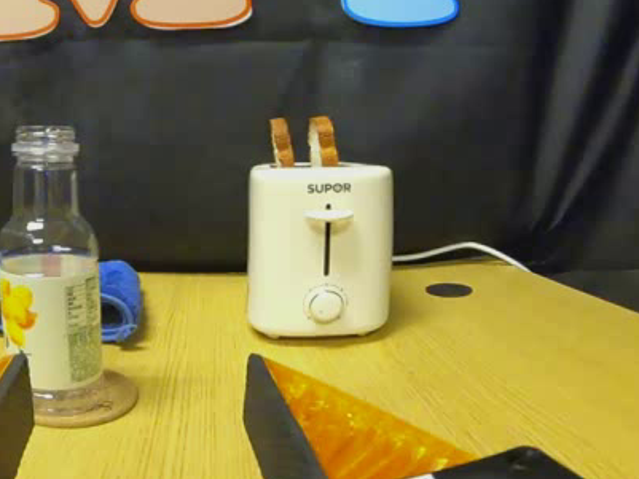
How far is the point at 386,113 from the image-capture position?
63.3 cm

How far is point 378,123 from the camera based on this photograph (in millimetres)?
635

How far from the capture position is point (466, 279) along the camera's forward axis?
2.111 ft

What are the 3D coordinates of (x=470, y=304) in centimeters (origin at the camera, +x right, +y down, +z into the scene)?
(16.9, 8.5, 54.1)

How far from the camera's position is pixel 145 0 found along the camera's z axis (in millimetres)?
533

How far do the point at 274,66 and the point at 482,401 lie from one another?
482mm

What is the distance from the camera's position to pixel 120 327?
0.393 metres

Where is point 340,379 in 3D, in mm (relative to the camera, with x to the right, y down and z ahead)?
(21, 119, 374)

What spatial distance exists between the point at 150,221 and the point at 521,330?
46.3 centimetres

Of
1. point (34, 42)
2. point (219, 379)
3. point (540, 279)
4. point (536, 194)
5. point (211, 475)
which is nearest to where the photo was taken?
point (211, 475)

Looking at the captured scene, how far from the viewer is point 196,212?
0.630 m

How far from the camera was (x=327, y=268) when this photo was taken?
422mm

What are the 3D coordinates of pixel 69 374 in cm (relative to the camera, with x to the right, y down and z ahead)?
(-14.0, 9.8, 27.0)

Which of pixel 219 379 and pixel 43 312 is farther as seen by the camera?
pixel 219 379

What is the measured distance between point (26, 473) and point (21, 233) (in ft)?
0.514

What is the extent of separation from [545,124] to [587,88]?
0.095 m

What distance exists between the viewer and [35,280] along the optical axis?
243mm

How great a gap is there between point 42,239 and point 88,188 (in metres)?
0.381

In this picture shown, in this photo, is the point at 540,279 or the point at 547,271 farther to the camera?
the point at 547,271

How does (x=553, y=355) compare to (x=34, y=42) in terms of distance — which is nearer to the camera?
(x=553, y=355)

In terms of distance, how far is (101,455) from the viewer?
9.83 inches

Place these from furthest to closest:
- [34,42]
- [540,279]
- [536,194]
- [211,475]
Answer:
[536,194], [540,279], [34,42], [211,475]

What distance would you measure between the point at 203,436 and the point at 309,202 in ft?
0.715
